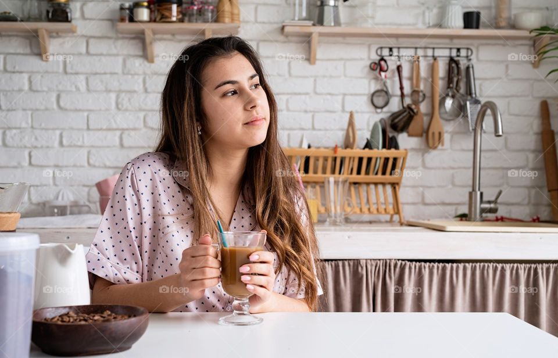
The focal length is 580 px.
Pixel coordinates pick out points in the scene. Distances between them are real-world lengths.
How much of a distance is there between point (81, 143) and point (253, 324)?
207cm

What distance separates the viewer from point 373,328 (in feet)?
3.60

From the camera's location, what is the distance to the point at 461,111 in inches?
117

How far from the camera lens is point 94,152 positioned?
2.91 m

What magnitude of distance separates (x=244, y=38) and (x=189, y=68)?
1344mm

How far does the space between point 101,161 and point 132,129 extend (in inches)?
8.8

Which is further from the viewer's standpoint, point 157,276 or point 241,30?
point 241,30

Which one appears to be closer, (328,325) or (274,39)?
(328,325)

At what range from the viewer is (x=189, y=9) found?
9.34 feet

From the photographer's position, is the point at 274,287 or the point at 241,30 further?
the point at 241,30

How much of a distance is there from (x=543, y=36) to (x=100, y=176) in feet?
7.63

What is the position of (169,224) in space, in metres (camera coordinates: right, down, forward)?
(-0.29, 0.12, 1.53)

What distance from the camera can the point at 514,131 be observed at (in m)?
3.01

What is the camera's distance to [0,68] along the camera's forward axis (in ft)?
9.46

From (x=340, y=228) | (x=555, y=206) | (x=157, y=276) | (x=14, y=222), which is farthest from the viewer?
(x=555, y=206)

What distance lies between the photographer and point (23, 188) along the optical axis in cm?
123

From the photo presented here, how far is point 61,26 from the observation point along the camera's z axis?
2.77m

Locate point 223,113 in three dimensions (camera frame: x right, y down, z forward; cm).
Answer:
(-15, -18, 162)

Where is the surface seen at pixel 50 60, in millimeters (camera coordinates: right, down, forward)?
(-1135, -588, 2900)

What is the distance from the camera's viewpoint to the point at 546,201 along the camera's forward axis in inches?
119

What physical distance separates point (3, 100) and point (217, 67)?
5.56 feet

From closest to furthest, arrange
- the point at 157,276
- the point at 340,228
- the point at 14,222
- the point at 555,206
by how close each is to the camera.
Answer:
the point at 14,222
the point at 157,276
the point at 340,228
the point at 555,206

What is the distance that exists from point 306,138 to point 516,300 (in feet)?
4.08
